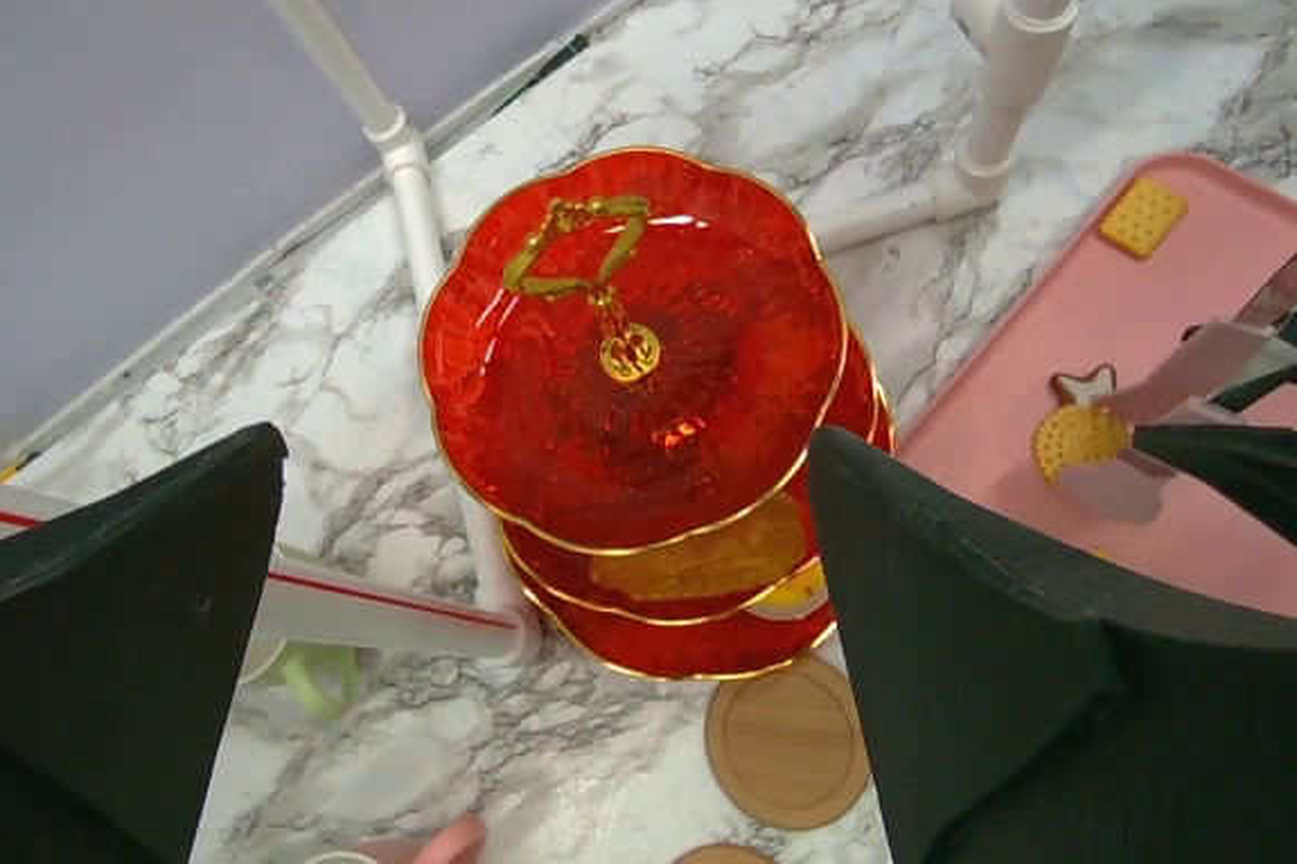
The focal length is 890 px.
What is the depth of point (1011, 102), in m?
0.469
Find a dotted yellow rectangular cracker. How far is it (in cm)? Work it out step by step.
Pixel: (1149, 208)
Opposite edges: (1117, 198), (1167, 236)
Size in pixels = √((1167 − 1117)² + (236 − 198)²) = 63 px
Real size ≈ 3.6 cm
Depth = focal length × real size ÷ size in pixels = 890 × 3.6 ÷ 63 = 50.9 cm
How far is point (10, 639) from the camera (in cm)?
7.9
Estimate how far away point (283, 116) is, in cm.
61.7
